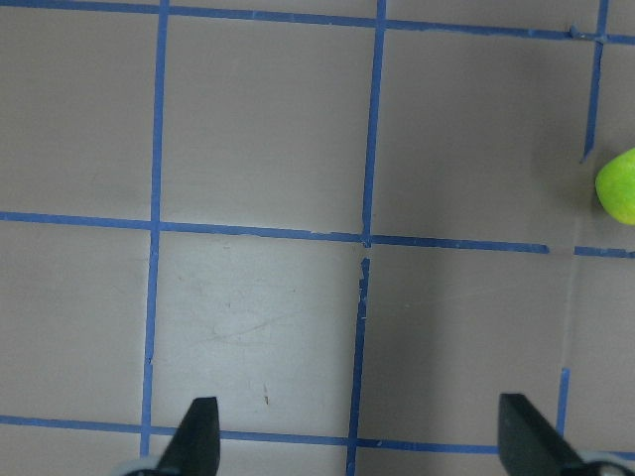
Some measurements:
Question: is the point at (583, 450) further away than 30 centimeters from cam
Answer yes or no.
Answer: Yes.

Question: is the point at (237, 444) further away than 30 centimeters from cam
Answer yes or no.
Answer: Yes.

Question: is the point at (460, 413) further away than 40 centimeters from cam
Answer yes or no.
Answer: Yes.

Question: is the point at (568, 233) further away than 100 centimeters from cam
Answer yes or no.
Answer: No.

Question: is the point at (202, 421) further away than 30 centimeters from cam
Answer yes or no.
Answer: No.

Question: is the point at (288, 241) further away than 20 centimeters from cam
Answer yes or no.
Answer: Yes.

